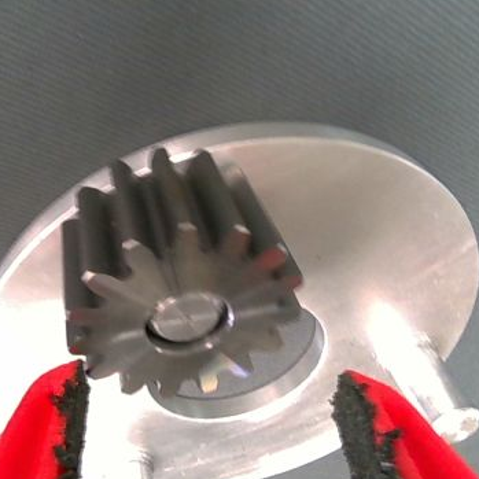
Check whether the width of the gear at column 183, row 275 is under 2.3 in. Reply YES or NO.
YES
I'm trying to tell which is farther from the camera, the disc or the gear at column 183, row 275. Answer in a sentence.
Between the disc and the gear at column 183, row 275, the object deeper in the scene is the disc.
